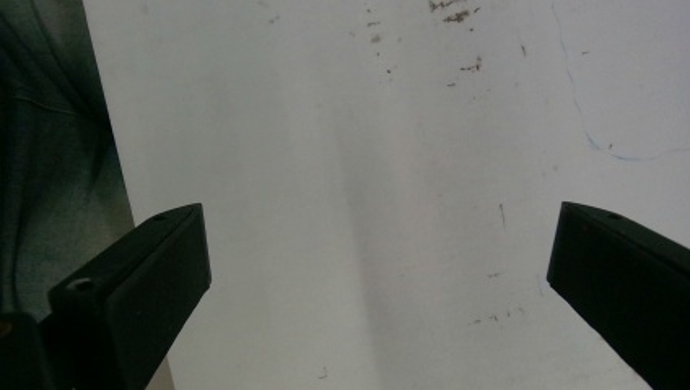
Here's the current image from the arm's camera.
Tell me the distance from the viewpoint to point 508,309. 23 centimeters
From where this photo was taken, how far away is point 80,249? 33 centimeters
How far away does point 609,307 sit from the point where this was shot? 8 centimeters
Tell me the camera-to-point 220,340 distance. 23 centimeters
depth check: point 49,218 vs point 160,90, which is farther point 49,218
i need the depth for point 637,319 7 centimeters
